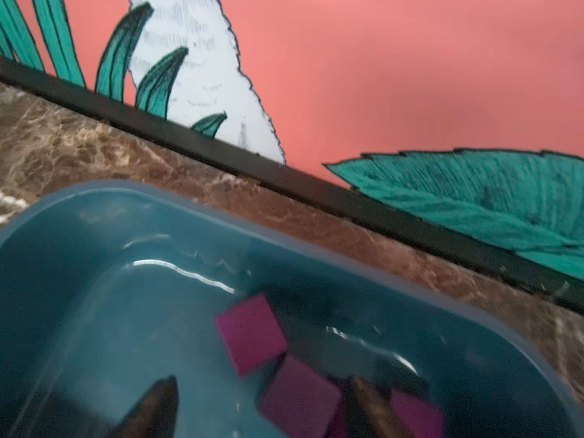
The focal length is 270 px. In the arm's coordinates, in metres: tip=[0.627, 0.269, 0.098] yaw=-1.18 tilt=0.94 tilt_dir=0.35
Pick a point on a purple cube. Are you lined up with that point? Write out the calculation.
Purple cube: at (249, 326)
Going straight down, the gripper lands at: (252, 393)
Error right in the image ≈ -0.003 m
Error up in the image ≈ 0.028 m
Image right, in the arm's axes = (cos(yaw), sin(yaw)) = (cos(-1.18), sin(-1.18)) = (0.381, -0.925)
Image up, in the arm's axes = (-sin(yaw), cos(yaw)) = (0.925, 0.381)
Move = error right × image right + error up × image up = -0.003 × (0.381, -0.925) + 0.028 × (0.925, 0.381) = (0.025, 0.013) m
Goal = tip + move = (0.627, 0.269) + (0.025, 0.013) = (0.652, 0.282) m
Length of the move = √(0.025² + 0.013²) = 0.028 m
Lined up (within 0.02 m)? 0.028 ≥ 0.02, so no
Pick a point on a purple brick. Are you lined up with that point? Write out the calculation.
Purple brick: at (420, 416)
Going straight down, the gripper lands at: (252, 393)
Error right in the image ≈ 0.088 m
Error up in the image ≈ -0.008 m
Image right, in the arm's axes = (cos(yaw), sin(yaw)) = (cos(-1.18), sin(-1.18)) = (0.381, -0.925)
Image up, in the arm's axes = (-sin(yaw), cos(yaw)) = (0.925, 0.381)
Move = error right × image right + error up × image up = 0.088 × (0.381, -0.925) + (-0.008) × (0.925, 0.381) = (0.026, -0.084) m
Goal = tip + move = (0.627, 0.269) + (0.026, -0.084) = (0.653, 0.185) m
Length of the move = √(0.026² + (-0.084)²) = 0.088 m
Lined up (within 0.02 m)? 0.088 ≥ 0.02, so no
